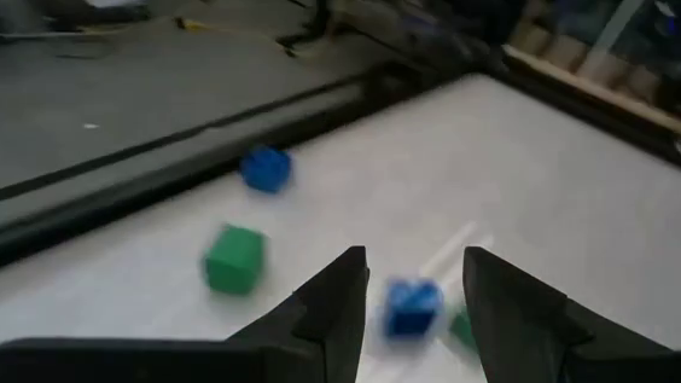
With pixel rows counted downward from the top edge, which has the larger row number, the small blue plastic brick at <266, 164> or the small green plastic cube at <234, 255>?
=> The small green plastic cube
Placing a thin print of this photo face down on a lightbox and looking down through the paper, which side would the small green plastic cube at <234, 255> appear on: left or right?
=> Right
